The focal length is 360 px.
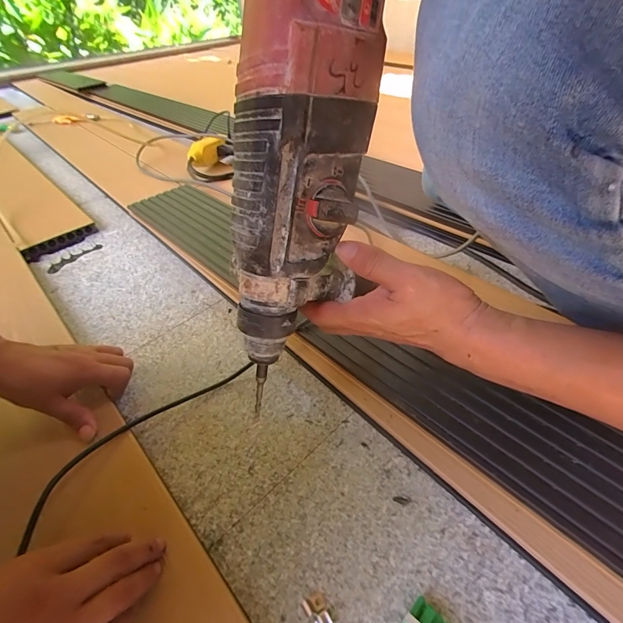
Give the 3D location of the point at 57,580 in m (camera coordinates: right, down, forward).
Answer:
(-0.165, 0.175, 0.232)

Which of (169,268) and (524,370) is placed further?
(169,268)

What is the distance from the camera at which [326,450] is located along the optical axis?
15.57 inches

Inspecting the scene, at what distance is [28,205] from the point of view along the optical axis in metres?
1.008

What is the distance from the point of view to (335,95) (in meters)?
0.221

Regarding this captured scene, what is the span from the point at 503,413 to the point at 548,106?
0.313 metres

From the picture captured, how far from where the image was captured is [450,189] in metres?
0.193

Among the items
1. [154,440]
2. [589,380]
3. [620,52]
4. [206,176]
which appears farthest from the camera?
[206,176]

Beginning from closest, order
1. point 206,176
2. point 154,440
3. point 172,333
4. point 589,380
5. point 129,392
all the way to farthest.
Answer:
point 589,380 < point 154,440 < point 129,392 < point 172,333 < point 206,176

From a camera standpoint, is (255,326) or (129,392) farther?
(129,392)

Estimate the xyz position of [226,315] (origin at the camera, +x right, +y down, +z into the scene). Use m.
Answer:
(-0.136, 0.006, 0.571)

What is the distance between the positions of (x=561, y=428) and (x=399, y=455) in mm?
160

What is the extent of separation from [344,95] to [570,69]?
5.13 inches

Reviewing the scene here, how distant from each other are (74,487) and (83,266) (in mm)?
489

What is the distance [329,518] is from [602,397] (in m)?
0.254

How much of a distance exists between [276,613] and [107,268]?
2.105ft

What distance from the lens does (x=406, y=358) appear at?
1.374 feet

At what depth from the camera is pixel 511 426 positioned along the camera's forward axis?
35.6 cm

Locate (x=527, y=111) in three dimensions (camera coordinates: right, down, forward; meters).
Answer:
(0.083, -0.077, 0.138)

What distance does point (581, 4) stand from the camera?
4.94 inches

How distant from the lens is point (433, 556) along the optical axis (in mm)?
320

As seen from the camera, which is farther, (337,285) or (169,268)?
(169,268)

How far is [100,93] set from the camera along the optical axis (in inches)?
76.03
